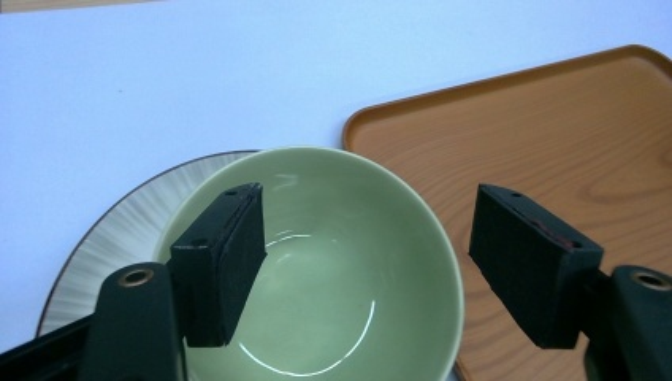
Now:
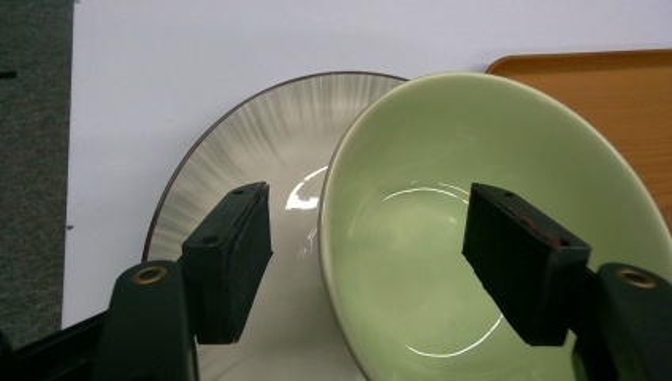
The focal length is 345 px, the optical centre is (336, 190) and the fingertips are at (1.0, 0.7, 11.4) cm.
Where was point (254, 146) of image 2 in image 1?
[140, 231]
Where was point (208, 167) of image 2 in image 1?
[95, 258]
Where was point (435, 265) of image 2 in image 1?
[305, 300]
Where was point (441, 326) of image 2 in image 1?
[315, 350]
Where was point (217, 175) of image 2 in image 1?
[106, 262]
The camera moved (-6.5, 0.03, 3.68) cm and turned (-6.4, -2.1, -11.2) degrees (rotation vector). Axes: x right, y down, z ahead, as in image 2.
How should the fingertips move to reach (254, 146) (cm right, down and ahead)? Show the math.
Same point in image 1: (140, 231)
Lens distortion: small
Without the rotation = (140, 231) rotated by (6.4, 2.1, 11.2) degrees = (156, 155)
Disparity in x = 156 - 254 = -98 px
Pixels from centre = 156 - 336 = -180 px
Depth = (focal length × move right - pixels from centre × move ahead) / disparity = (345 × (-6.5) - (-180) × 3.68) / (-98) = (-2242.5 - (-662.4)) / (-98) = -1580.1 / (-98) = 16.1 cm
Right of the camera = (x - centre x) × depth / focal length = (254 - 336) × 16.1 / 345 = -3.8 cm
Down from the camera = (y - centre y) × depth / focal length = (146 - 190) × 16.1 / 345 = -2.1 cm
Offset = (right, down, depth) - fingertips = (-3.8, -2.1, 16.1) - (1.0, 0.7, 11.4) = (-4.8, -2.8, 4.7) cm
If I closed now, would that point be between the fingertips? no
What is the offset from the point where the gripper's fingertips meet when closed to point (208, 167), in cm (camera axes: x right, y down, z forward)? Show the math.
Same point in image 1: (95, 258)
Lens distortion: small
Without the rotation = (95, 258) rotated by (6.4, 2.1, 11.2) degrees = (111, 173)
Disparity in x = 111 - 208 = -97 px
Pixels from centre = 111 - 336 = -225 px
Depth = (focal length × move right - pixels from centre × move ahead) / disparity = (345 × (-6.5) - (-225) × 3.68) / (-97) = (-2242.5 - (-828)) / (-97) = -1414.5 / (-97) = 14.6 cm
Right of the camera = (x - centre x) × depth / focal length = (208 - 336) × 14.6 / 345 = -5.4 cm
Down from the camera = (y - centre y) × depth / focal length = (167 - 190) × 14.6 / 345 = -1.0 cm
Offset = (right, down, depth) - fingertips = (-5.4, -1.0, 14.6) - (1.0, 0.7, 11.4) = (-6.4, -1.7, 3.2) cm
If I closed now, would that point be between the fingertips? no
